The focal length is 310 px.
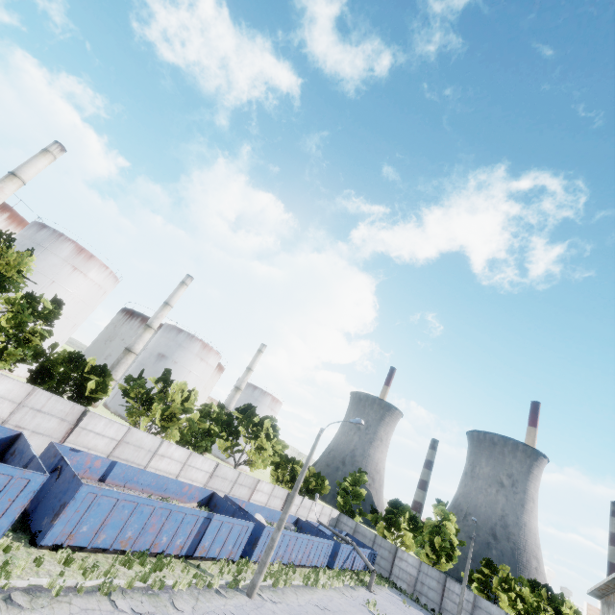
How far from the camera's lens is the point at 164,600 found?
39.3 ft

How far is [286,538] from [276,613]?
708 cm

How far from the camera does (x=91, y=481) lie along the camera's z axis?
15570 millimetres

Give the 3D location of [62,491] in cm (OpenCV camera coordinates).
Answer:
(-951, 715, 1195)

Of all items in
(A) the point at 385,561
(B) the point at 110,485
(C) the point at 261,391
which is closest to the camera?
(B) the point at 110,485

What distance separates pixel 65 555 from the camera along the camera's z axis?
430 inches

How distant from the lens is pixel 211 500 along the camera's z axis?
21.8 meters

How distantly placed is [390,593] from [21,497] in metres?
36.9

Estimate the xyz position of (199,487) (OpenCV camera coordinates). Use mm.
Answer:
(-7427, 12378, 21125)

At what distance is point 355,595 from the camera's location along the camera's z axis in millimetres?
25172

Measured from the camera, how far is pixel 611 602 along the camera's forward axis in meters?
17.1

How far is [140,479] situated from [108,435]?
3368 millimetres

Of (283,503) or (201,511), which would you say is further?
(283,503)

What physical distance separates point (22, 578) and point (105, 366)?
14320 millimetres

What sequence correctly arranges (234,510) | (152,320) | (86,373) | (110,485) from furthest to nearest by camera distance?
1. (152,320)
2. (86,373)
3. (234,510)
4. (110,485)

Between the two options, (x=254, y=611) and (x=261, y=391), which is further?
(x=261, y=391)

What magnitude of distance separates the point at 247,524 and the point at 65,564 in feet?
34.1

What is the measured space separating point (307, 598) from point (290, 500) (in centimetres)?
772

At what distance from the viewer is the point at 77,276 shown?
41.2 meters

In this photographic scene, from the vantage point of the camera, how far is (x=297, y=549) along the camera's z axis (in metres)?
23.7

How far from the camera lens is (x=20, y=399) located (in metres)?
15.4

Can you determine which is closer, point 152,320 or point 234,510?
point 234,510

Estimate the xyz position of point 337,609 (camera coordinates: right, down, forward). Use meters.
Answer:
(2.00, 19.93, 20.28)
